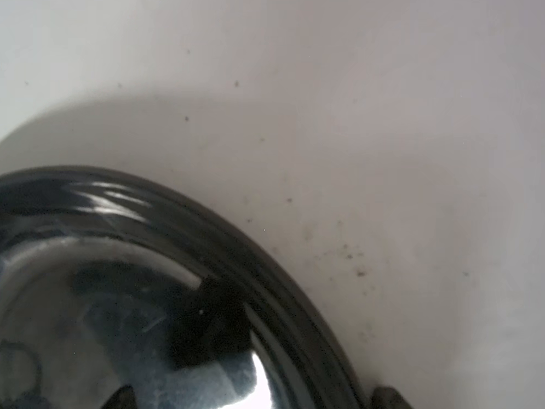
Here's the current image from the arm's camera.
Query: Is the black plate seen at (69, 325) inside 10 centimeters of the manipulator's finger tips? Yes or no?
Result: Yes.
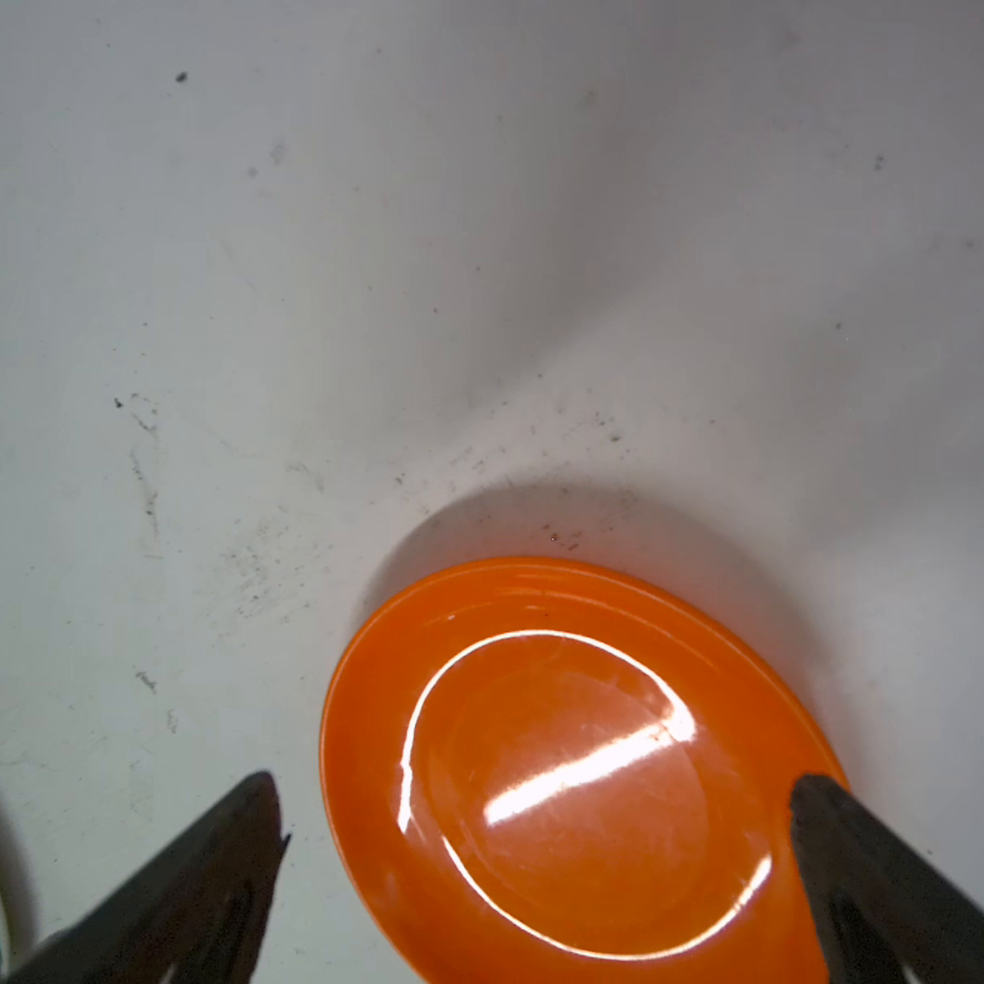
Query: Is the orange plate seen at (576, 768) inside 5 centimeters of the manipulator's finger tips? Yes or no?
Result: No.
